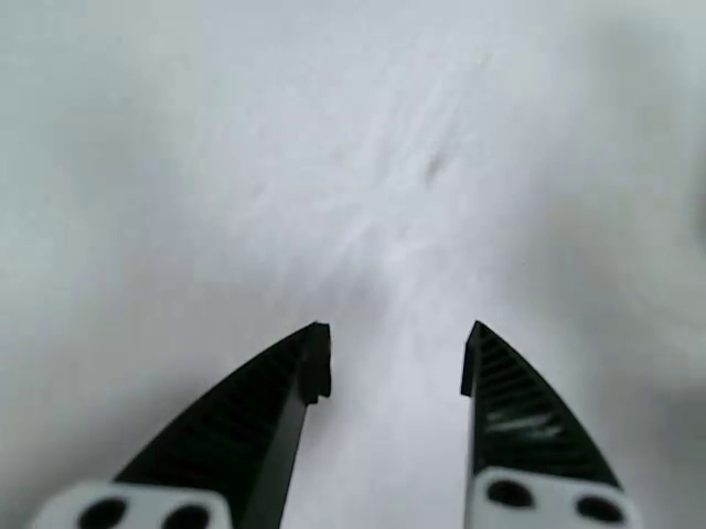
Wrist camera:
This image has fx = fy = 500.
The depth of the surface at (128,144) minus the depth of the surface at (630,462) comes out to 3.9 cm.
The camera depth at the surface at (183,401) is 16.0 cm.
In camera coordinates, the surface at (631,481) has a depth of 15.3 cm.
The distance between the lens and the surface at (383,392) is 16.2 cm.
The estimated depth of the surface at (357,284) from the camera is 17.5 cm.
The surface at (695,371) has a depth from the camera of 16.5 cm.
